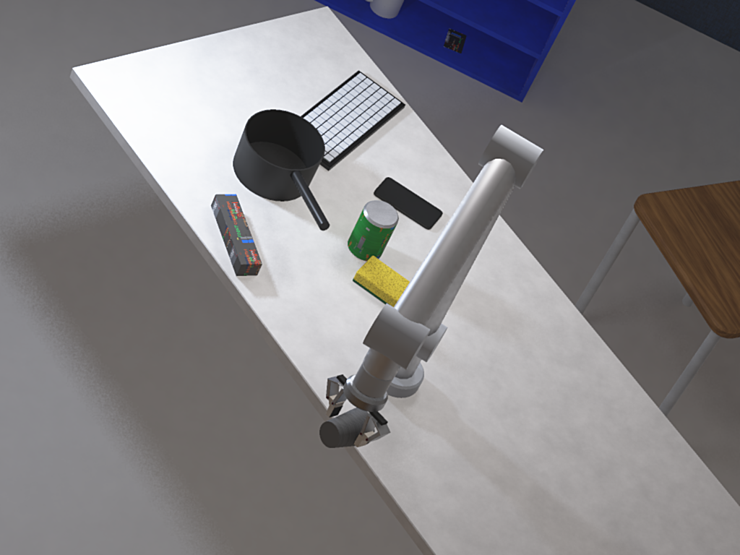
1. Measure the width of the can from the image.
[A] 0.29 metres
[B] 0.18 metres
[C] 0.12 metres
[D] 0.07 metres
[D]
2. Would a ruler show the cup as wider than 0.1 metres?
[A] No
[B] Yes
[A]
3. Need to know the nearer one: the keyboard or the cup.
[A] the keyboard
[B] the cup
[B]
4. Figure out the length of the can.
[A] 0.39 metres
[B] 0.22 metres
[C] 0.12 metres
[C]
